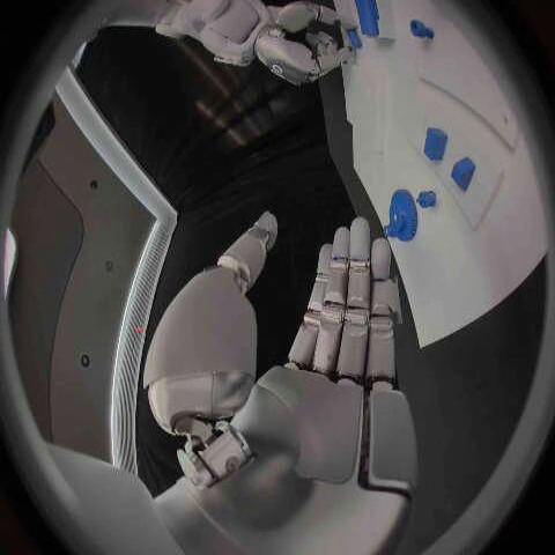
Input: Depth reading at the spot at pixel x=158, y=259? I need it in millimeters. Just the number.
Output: 1183
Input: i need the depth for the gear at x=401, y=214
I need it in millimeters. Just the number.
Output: 166
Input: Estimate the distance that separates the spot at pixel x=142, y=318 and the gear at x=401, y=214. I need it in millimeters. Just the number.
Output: 1635
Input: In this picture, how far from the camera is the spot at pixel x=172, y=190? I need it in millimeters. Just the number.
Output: 1149
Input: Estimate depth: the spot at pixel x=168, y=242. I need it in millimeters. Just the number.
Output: 1256
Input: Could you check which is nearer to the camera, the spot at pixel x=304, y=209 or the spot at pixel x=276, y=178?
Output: spot at pixel x=304, y=209
